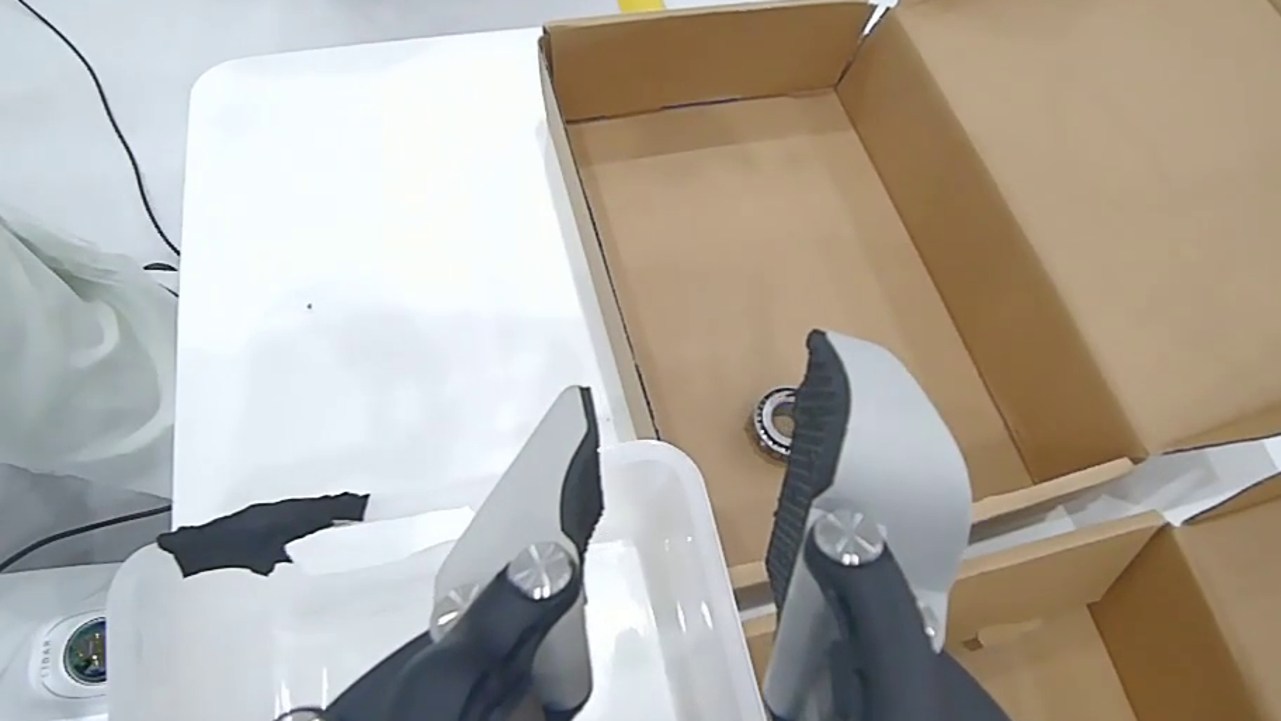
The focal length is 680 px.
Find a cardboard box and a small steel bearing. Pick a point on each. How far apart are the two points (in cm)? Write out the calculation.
Cardboard box: pixel (1162, 163), depth ~ 34.3 cm
Small steel bearing: pixel (769, 405), depth ~ 34.3 cm
Difference across the image ~ 24.6 cm
Depth difference = 34.3 - 34.3 = 0.0 cm
Straight-line distance = sqrt(difference across the image**2 + depth difference**2) = sqrt(24.6**2 + 0.0**2) = 24.6 cm
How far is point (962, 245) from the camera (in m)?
0.380
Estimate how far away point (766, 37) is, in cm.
40.9
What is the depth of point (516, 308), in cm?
37.3
